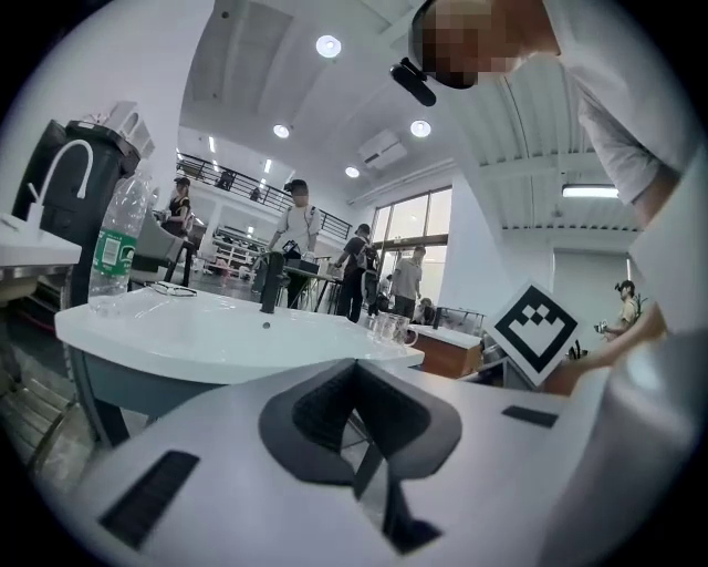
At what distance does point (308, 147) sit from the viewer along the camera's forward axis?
14.111 feet

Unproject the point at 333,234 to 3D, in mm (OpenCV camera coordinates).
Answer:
(-787, -1869, 6419)

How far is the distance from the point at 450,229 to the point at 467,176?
2.238 metres

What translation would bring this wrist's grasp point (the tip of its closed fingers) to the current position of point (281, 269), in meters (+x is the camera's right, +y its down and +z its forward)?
(-0.220, -0.088, 0.360)

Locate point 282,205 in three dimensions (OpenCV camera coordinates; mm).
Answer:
(-2407, -2590, 5145)

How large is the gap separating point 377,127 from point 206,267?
5.912 metres

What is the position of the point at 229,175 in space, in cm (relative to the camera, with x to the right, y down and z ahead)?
(-378.3, -324.1, 389.3)

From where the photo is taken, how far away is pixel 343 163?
490.8 cm

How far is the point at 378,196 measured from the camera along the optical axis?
589.6cm

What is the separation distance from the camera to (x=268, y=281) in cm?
46.6

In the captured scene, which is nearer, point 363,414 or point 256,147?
point 363,414

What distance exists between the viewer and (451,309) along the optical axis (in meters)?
3.146

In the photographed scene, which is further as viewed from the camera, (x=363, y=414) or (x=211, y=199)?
(x=211, y=199)

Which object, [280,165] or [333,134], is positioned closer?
[333,134]

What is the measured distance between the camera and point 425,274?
4396 millimetres

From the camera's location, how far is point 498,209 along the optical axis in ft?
7.289

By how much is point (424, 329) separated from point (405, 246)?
4439mm

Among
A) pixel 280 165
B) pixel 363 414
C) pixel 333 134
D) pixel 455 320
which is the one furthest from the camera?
pixel 280 165

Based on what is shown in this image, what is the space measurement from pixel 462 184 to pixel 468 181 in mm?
2574

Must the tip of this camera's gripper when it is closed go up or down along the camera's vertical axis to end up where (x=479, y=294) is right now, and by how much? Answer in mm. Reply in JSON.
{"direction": "down", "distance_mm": 205}

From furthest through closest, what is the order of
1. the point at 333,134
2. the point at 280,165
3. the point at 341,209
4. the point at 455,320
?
the point at 341,209 > the point at 280,165 > the point at 333,134 > the point at 455,320

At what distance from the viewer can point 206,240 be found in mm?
3663

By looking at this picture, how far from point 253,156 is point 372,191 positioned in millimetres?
4210

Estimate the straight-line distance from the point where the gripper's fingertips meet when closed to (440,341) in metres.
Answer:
0.922

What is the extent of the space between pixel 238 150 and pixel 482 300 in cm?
768.9

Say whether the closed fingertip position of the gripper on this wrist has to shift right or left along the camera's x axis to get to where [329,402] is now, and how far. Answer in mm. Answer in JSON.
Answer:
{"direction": "left", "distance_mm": 21}

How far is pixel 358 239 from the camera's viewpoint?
222.4 cm
